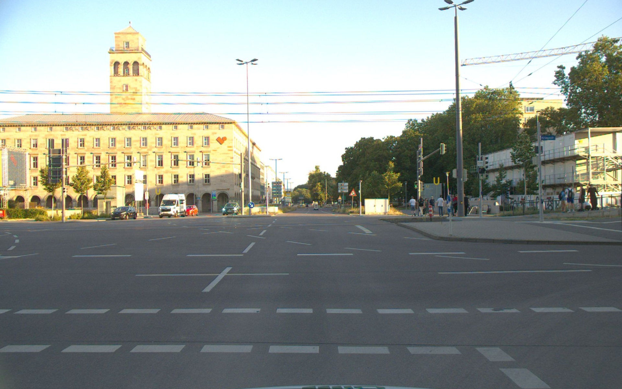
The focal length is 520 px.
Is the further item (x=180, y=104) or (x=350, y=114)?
(x=180, y=104)

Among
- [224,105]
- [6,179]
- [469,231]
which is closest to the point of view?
[469,231]

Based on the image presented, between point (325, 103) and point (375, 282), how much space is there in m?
21.5

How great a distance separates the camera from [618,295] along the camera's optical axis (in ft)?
25.8

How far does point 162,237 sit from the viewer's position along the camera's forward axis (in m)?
20.1

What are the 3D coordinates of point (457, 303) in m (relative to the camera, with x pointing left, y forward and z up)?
(-2.04, 7.52, -1.53)

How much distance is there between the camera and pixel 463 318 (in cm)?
665

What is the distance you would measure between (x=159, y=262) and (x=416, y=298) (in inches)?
273

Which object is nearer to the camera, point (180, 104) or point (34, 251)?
point (34, 251)

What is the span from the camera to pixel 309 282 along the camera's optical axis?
9.26m

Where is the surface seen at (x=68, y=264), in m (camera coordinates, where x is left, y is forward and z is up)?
(5.78, 12.20, -1.63)

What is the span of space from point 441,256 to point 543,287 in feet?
14.0

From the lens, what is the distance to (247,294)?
8287 mm

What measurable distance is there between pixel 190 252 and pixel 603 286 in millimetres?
10135

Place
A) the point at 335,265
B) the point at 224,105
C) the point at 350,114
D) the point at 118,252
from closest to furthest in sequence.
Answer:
the point at 335,265
the point at 118,252
the point at 350,114
the point at 224,105

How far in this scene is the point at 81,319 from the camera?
21.9 feet

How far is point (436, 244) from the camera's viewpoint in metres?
15.7

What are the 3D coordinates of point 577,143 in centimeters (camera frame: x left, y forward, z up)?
(-2943, 5901, 510)

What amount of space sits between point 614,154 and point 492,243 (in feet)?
160

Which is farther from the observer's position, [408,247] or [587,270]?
[408,247]

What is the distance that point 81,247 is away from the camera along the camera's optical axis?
1655cm

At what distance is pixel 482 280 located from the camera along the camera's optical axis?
9381 mm

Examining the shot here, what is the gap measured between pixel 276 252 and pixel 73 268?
16.8 feet
